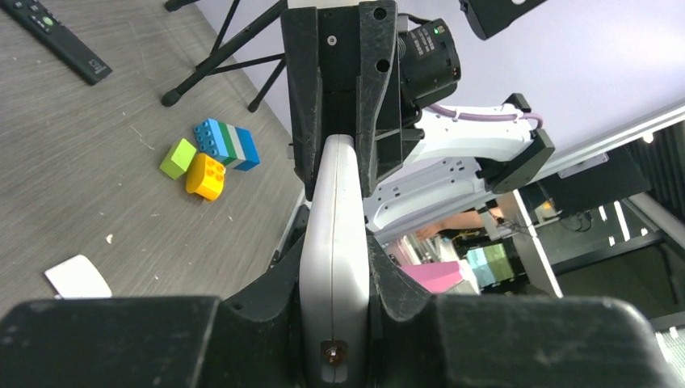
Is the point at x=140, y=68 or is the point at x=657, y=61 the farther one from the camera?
The point at x=657, y=61.
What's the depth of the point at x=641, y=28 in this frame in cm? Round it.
68cm.
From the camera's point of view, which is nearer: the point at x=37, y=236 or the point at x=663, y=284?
The point at x=37, y=236.
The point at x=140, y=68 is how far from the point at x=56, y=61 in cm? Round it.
12cm.
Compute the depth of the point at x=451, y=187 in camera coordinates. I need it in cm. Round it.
53cm.
